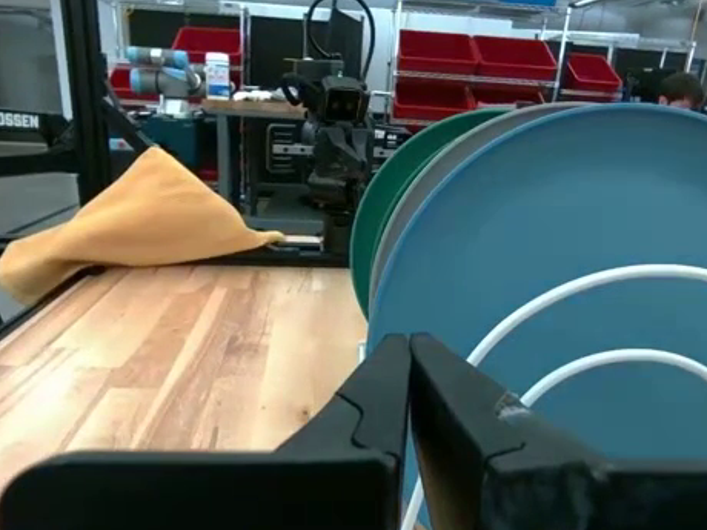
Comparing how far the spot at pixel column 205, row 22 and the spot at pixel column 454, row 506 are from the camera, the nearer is the spot at pixel column 454, row 506.
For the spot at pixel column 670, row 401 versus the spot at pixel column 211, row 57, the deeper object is the spot at pixel column 211, row 57.
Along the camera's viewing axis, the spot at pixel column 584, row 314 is 23.3 cm out.
